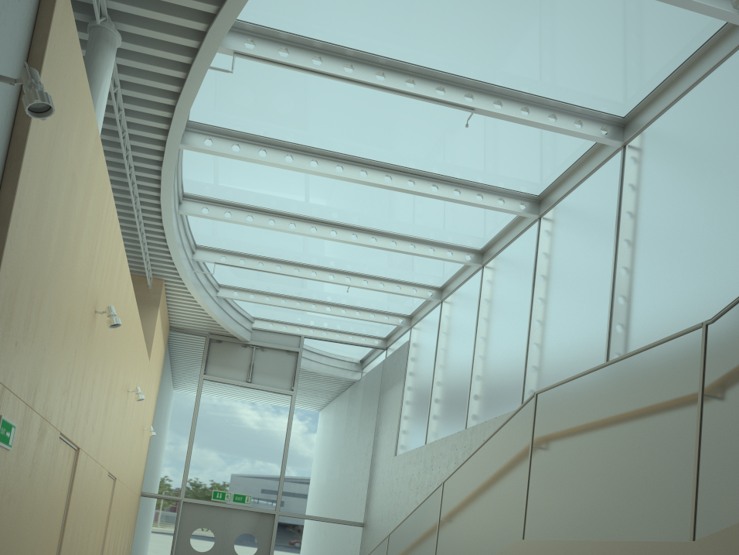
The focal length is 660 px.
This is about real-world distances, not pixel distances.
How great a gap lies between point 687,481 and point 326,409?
11855 mm

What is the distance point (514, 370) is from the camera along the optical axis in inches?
334

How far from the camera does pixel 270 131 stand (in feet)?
26.5

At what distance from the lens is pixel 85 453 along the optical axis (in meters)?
5.90

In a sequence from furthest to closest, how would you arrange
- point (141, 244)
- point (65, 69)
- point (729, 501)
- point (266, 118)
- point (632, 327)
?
1. point (141, 244)
2. point (266, 118)
3. point (632, 327)
4. point (65, 69)
5. point (729, 501)

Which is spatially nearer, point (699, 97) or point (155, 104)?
point (699, 97)

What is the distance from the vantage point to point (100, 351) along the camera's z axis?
6.08 metres

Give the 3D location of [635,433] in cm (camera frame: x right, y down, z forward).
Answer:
(137, 78, 330)

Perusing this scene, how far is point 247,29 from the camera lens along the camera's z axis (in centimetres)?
666

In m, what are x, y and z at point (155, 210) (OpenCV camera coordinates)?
(-2.73, -0.80, 8.99)

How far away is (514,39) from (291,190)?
12.1 feet

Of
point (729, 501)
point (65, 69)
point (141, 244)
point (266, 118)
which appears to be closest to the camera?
point (729, 501)

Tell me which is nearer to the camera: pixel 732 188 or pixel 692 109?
pixel 732 188

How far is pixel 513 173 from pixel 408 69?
2.19 meters

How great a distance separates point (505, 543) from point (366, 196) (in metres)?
5.86

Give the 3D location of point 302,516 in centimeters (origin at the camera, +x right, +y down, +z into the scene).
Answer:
(-143, 494, 1324)

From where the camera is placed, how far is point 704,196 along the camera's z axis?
19.5 ft

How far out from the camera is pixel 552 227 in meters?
8.59

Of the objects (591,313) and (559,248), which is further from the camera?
(559,248)

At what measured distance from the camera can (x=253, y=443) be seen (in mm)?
13584

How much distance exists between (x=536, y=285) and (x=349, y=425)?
275 inches

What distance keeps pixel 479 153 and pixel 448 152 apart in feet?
1.15

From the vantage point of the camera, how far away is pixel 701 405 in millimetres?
2921
